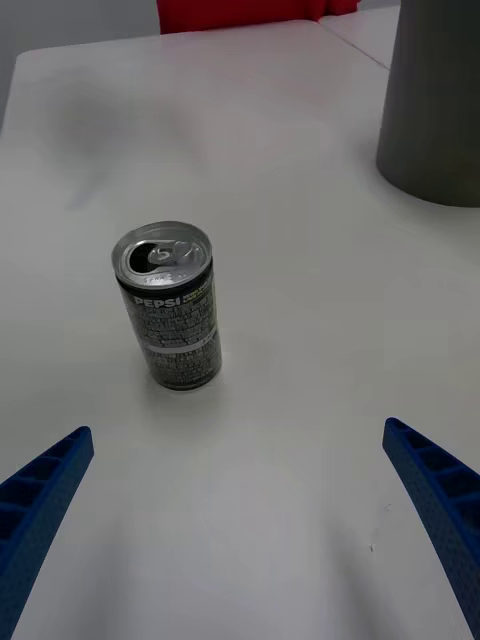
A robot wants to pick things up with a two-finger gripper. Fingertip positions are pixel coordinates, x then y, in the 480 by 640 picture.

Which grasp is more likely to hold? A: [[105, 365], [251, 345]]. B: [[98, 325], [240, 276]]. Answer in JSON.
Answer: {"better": "B", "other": "misses"}

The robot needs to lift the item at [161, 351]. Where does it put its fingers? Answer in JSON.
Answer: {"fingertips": [[102, 302], [231, 281]]}

